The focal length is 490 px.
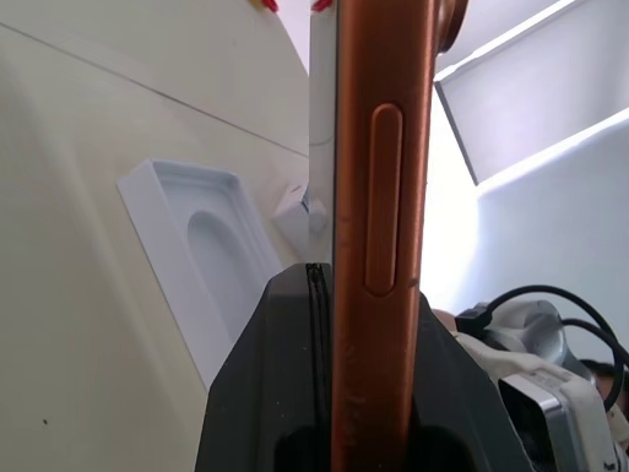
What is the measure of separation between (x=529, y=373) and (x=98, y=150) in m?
0.244

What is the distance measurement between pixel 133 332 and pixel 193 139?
17.4cm

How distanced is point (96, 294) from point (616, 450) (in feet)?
0.865

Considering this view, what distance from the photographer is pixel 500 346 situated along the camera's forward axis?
314mm

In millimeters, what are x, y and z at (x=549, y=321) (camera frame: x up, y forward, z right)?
(-57, 328, 156)

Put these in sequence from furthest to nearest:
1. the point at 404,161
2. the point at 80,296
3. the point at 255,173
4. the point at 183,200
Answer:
the point at 255,173
the point at 183,200
the point at 80,296
the point at 404,161

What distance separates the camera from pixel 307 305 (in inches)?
2.96

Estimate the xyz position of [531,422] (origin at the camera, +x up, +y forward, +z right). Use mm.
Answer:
(-90, 236, 104)

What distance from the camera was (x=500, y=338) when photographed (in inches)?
12.60

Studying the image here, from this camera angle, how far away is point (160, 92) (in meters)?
0.318

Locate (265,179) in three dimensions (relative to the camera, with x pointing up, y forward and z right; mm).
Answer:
(49, 419, -43)

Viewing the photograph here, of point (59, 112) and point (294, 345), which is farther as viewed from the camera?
point (59, 112)

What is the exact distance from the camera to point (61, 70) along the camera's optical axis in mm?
232

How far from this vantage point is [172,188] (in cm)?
26.9

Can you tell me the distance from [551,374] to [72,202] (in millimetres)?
244

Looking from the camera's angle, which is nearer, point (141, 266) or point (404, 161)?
point (404, 161)

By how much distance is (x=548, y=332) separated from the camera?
32.3 centimetres

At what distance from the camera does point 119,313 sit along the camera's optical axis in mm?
188

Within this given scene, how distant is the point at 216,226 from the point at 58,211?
11.4 cm

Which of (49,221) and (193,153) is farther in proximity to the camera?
(193,153)

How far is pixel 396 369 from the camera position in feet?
0.194

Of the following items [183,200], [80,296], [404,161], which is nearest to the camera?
[404,161]
